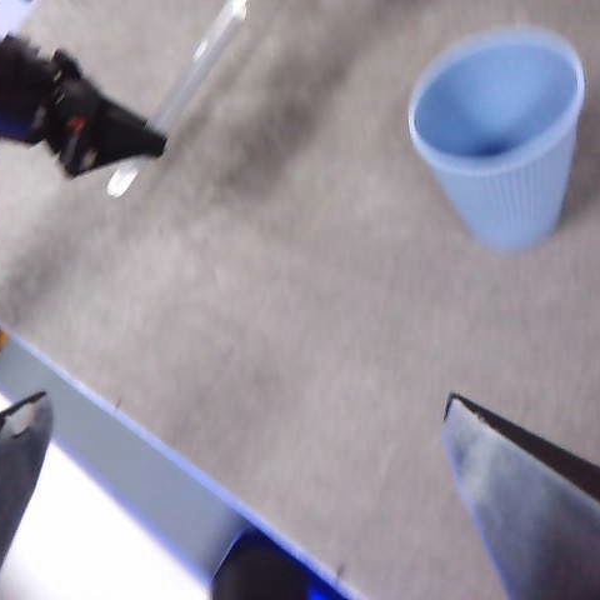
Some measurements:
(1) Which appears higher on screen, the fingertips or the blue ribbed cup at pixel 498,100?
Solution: the blue ribbed cup at pixel 498,100
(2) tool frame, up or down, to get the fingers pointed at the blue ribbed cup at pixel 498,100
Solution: up
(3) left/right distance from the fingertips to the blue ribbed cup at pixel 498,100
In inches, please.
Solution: 5.7 right
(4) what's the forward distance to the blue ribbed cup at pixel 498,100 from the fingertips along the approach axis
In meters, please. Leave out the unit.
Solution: 0.235
